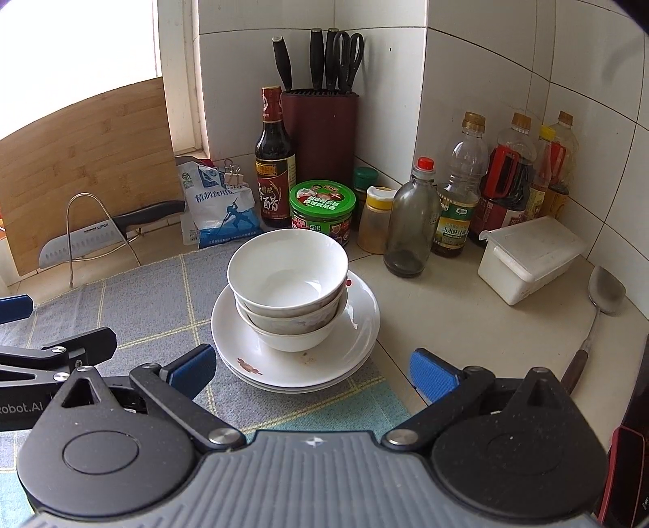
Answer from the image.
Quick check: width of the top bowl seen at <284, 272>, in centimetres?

Close to 10.9 cm.

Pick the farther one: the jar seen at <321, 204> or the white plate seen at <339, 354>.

The jar is the more distant one.

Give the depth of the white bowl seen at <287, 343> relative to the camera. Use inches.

Close to 10.8 in.

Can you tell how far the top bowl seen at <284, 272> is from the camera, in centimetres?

About 31.5 cm.

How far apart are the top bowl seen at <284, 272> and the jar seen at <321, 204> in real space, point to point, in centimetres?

It comes to 16.8 cm.

